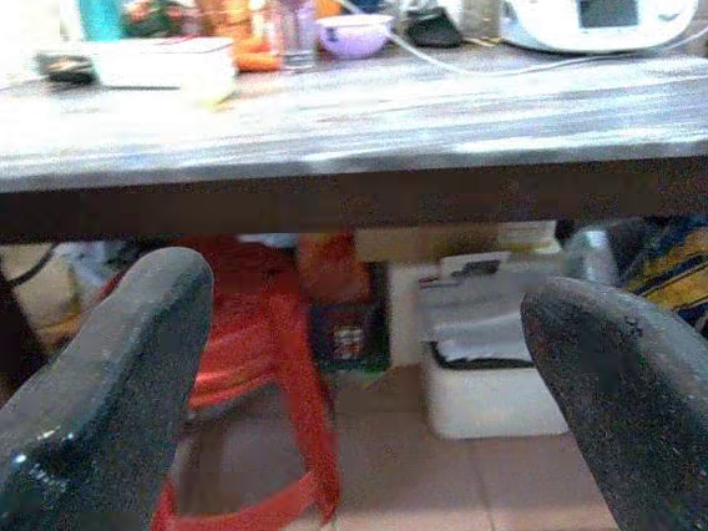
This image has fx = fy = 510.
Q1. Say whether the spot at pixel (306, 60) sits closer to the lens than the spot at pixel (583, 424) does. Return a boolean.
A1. False

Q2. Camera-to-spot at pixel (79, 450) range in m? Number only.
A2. 0.057

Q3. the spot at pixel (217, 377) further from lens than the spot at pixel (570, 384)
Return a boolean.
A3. True

